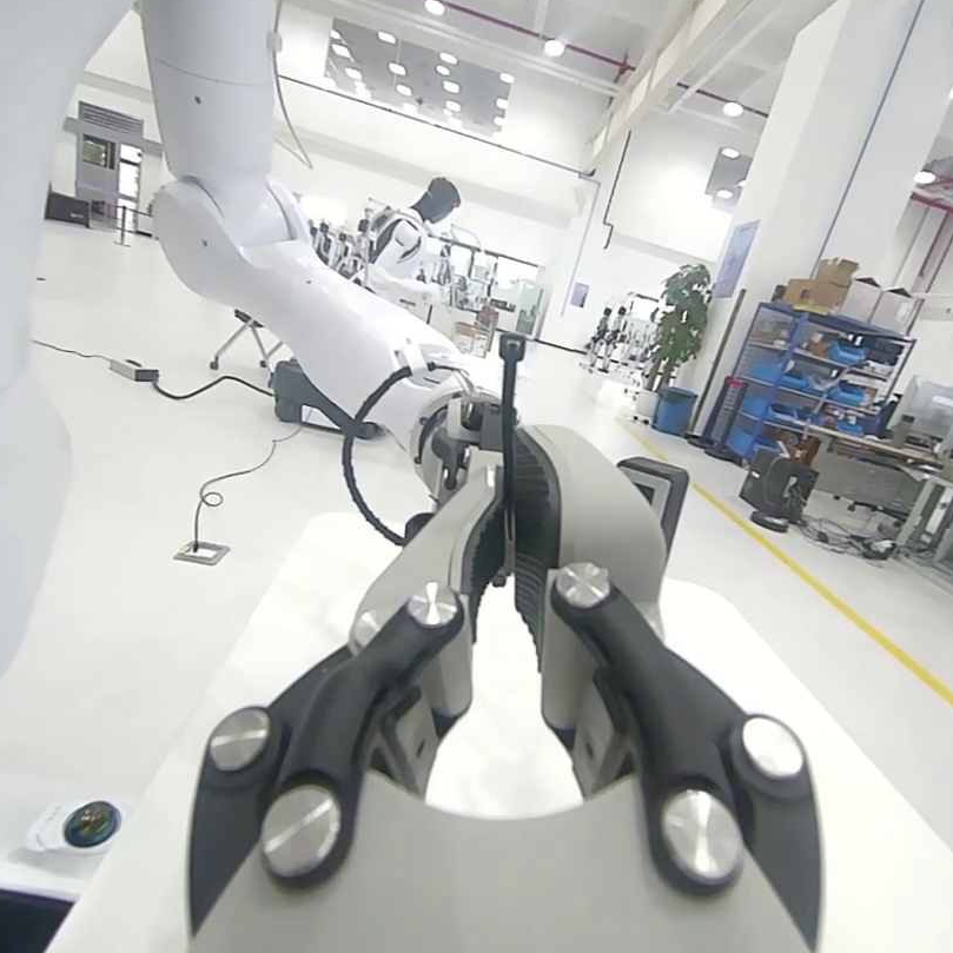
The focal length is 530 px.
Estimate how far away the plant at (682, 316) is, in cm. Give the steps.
True span ≈ 120.4 cm
Edges: (671, 378), (693, 264)
Span in the image = √((693 - 671)² + (378 - 264)²) = 116 px
Distance from the camera = focal length · true span / span in the image = 530 · 120.4 / 116 = 550.1 cm
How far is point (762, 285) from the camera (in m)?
4.584
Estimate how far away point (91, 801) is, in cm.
57.8
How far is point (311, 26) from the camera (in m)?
6.138
